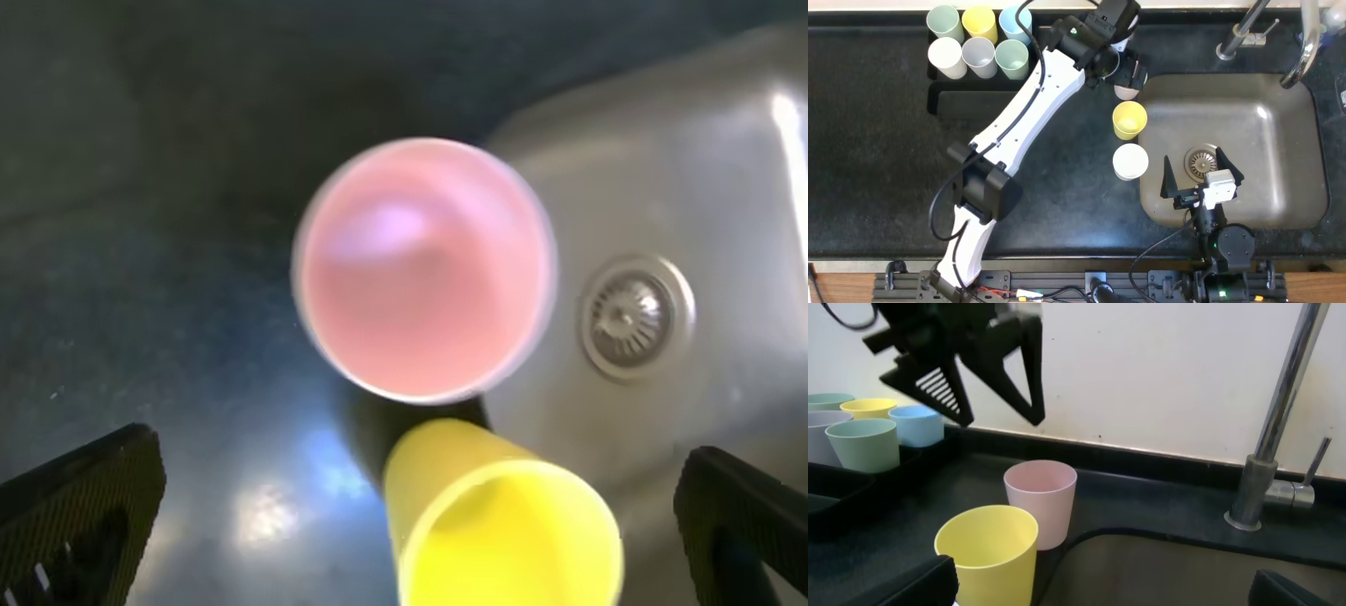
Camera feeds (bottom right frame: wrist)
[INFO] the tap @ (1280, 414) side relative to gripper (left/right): right
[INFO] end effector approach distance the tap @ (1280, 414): 28.0 centimeters
